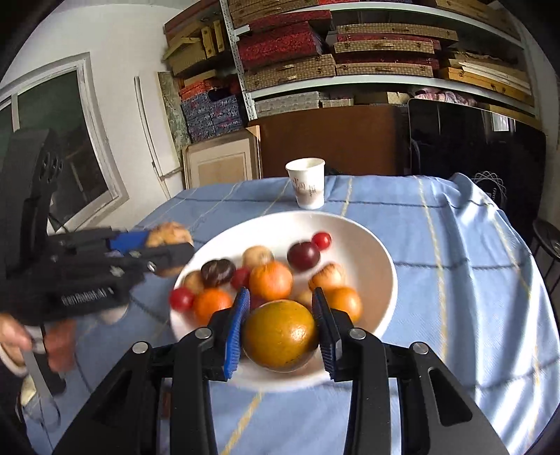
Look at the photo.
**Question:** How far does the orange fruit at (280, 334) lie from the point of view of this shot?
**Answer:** around 3.2 inches

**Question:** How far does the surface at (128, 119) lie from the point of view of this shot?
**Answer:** around 39.8 inches

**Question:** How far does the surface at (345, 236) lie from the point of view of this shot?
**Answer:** around 11.1 inches

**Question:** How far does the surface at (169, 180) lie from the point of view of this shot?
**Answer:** around 56.4 inches

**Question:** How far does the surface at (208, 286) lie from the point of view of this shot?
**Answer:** around 8.5 inches

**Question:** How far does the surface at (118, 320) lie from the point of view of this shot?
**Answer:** around 9.9 inches

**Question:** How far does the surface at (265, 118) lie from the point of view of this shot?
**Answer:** around 45.5 inches

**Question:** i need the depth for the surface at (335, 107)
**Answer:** around 38.2 inches

